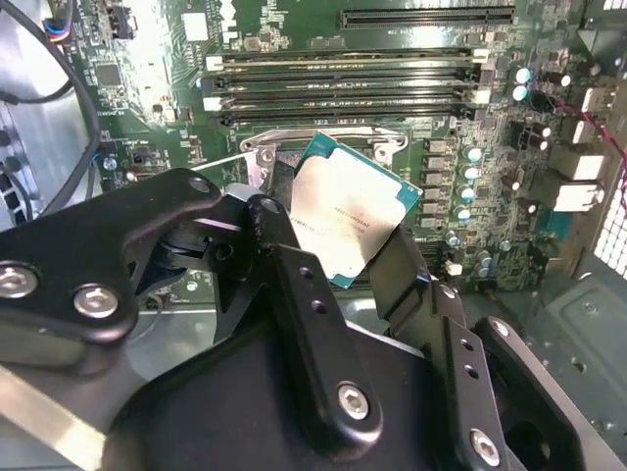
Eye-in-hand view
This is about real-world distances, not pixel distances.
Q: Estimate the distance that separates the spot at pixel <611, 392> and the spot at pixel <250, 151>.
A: 9.1 inches or so.
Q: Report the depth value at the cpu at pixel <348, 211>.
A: It's about 5.7 inches away.
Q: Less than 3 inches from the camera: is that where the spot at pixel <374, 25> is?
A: no
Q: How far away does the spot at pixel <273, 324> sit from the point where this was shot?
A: 3.1 inches.
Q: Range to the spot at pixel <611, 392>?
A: That's 7.6 inches.
